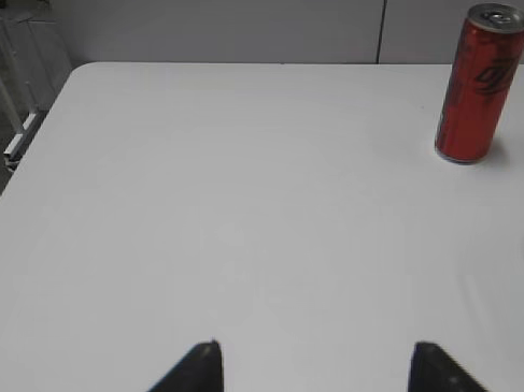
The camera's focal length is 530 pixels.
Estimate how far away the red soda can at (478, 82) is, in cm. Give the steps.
True span ≈ 5.7 cm
Opposite edges: (450, 75), (508, 91)
Apparent span = sqrt((508 - 450)^2 + (91 - 75)^2) = 60 px
Depth = focal length * true span / apparent span = 530 * 5.7 / 60 = 50.4 cm
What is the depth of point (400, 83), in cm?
67.0
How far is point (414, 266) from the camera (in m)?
0.469
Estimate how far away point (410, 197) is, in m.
0.529
